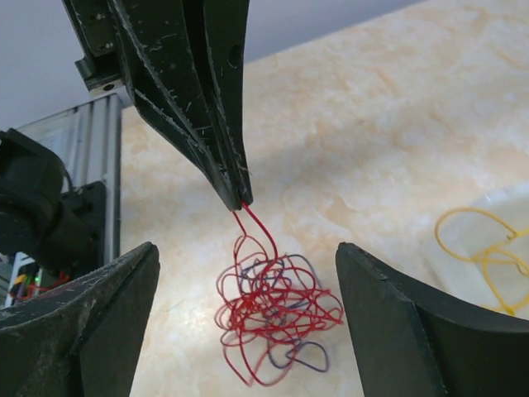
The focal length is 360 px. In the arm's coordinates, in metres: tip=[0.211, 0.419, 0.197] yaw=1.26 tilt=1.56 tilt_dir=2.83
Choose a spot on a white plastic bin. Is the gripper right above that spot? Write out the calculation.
White plastic bin: pixel (527, 203)
Going straight down, the gripper lands at: (300, 368)
Error right in the image ≈ 0.182 m
Error up in the image ≈ 0.084 m
Image right, in the arm's axes = (cos(yaw), sin(yaw)) = (cos(1.26), sin(1.26)) = (0.306, 0.952)
Image up, in the arm's axes = (-sin(yaw), cos(yaw)) = (-0.952, 0.306)
Move = error right × image right + error up × image up = 0.182 × (0.306, 0.952) + 0.084 × (-0.952, 0.306) = (-0.024, 0.199) m
New position = tip + move = (0.211, 0.419) + (-0.024, 0.199) = (0.187, 0.618) m
Length of the move = √((-0.024)² + 0.199²) = 0.200 m
Lined up (within 0.02 m)? 0.200 ≥ 0.02, so no
